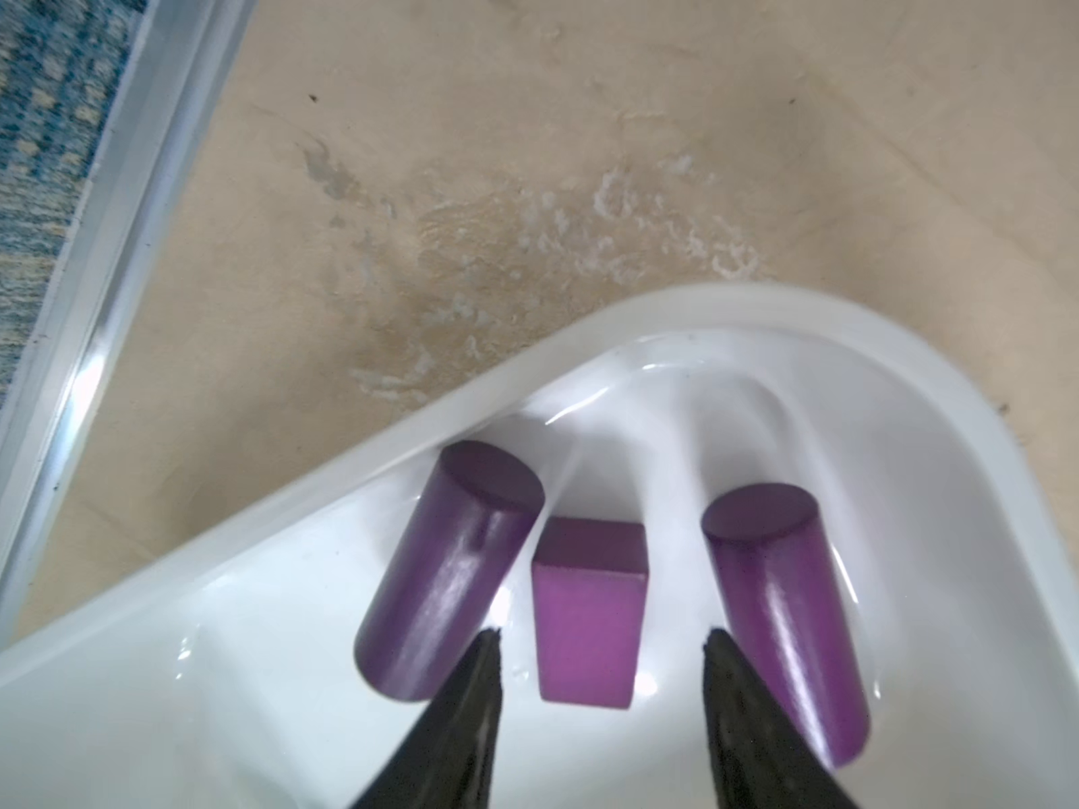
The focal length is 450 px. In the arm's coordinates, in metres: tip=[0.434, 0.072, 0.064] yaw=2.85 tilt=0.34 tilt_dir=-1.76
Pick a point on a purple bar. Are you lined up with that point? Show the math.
Purple bar: at (587, 615)
Where the gripper would land: (608, 597)
Offset right in the image ≈ -0.006 m
Offset up in the image ≈ -0.006 m
Image right, in the arm's axes = (cos(yaw), sin(yaw)) = (cos(2.85), sin(2.85)) = (-0.958, 0.287)
Image up, in the arm's axes = (-sin(yaw), cos(yaw)) = (-0.287, -0.958)
Move = offset right * image right + offset up * image up = -0.006 * (-0.958, 0.287) + (-0.006) * (-0.287, -0.958) = (0.007, 0.004) m
New position = tip + move = (0.434, 0.072) + (0.007, 0.004) = (0.441, 0.076) m
Distance to move = sqrt(0.007^2 + 0.004^2) = 0.008 m
Lined up (within 0.02 m)? 0.008 < 0.02, so yes
